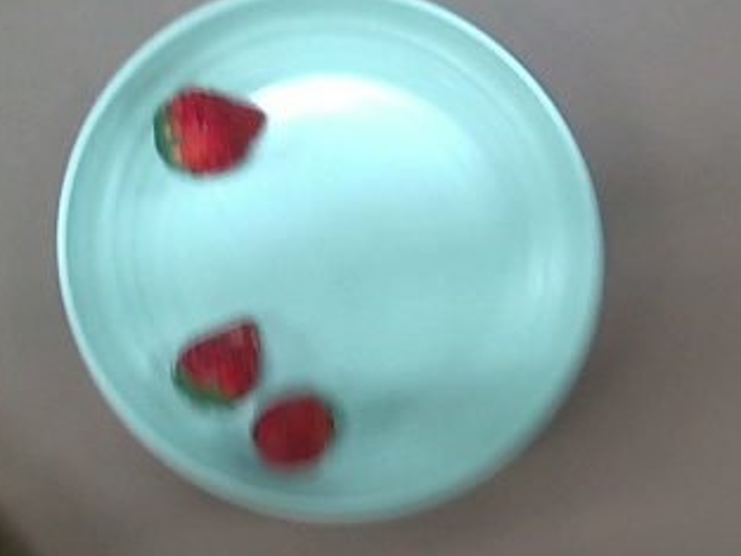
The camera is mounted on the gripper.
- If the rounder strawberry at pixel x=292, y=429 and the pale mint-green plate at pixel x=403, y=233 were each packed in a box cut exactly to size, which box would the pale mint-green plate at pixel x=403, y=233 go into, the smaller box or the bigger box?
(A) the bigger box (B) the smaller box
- A
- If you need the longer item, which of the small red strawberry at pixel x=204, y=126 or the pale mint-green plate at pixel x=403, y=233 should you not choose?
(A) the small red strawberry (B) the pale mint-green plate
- A
